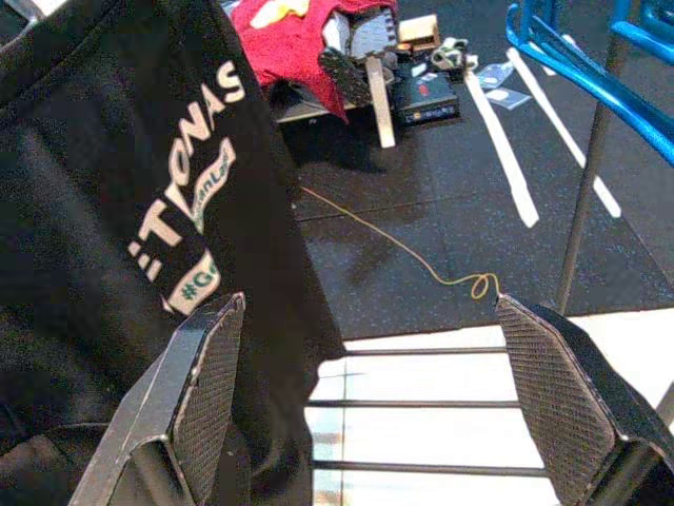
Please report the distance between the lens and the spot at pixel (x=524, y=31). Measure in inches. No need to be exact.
13
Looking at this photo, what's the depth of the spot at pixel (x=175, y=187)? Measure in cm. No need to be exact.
38
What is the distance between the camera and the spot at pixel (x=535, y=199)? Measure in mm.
1206
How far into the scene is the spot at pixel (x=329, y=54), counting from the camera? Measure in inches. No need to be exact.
44
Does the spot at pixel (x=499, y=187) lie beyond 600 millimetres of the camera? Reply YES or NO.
YES
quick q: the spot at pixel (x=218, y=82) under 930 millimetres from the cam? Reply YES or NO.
YES
